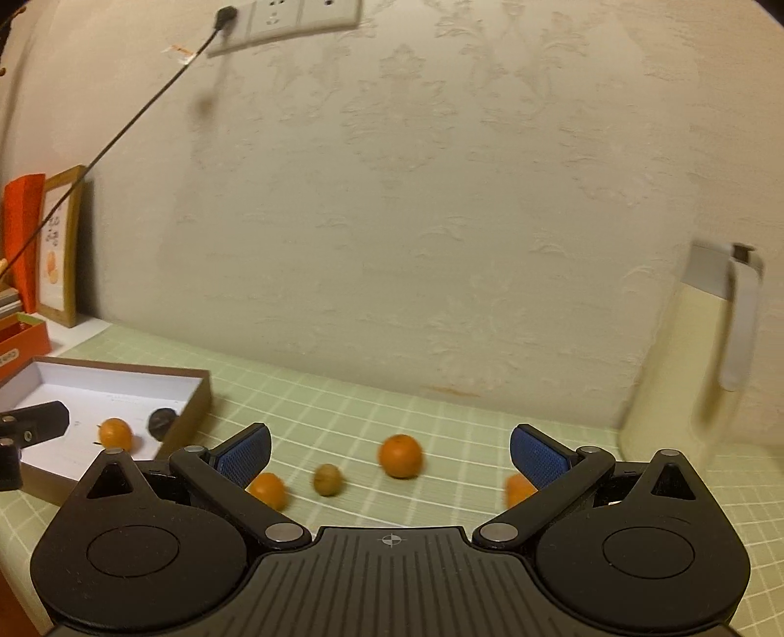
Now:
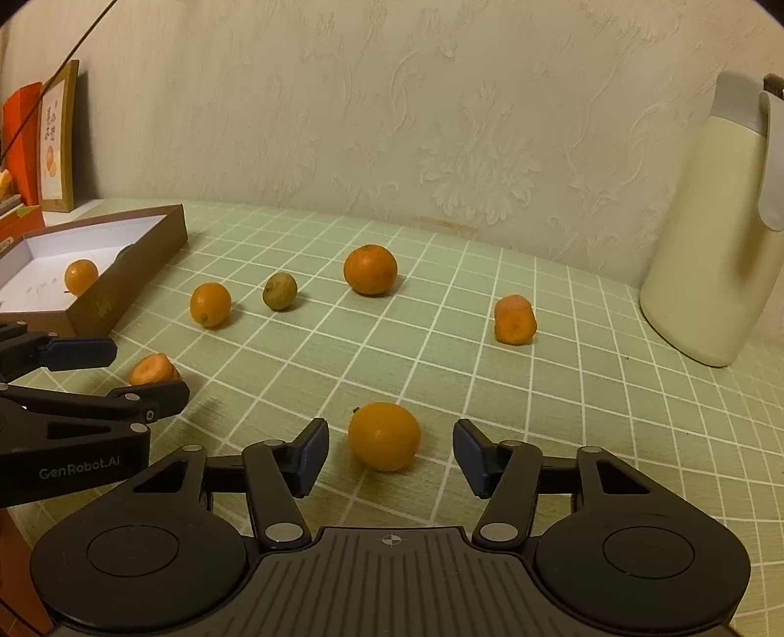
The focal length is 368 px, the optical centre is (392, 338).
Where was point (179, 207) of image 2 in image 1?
[206, 373]
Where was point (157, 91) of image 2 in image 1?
[167, 227]
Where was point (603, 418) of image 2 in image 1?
hidden
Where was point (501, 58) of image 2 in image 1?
[503, 239]
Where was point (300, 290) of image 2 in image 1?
[341, 475]
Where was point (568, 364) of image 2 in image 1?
hidden
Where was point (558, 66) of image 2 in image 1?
[553, 244]
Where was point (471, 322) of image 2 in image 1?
[486, 495]
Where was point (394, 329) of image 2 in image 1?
[427, 509]
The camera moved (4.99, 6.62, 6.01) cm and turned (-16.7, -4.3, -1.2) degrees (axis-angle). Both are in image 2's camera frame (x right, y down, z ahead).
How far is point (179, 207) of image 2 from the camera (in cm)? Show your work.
In image 1: (206, 373)
Lens distortion: too large to triangulate
Estimated depth ≈ 33.6 cm
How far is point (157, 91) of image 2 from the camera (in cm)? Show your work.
In image 1: (167, 227)
Lens distortion: too large to triangulate
Estimated depth ≈ 41.0 cm
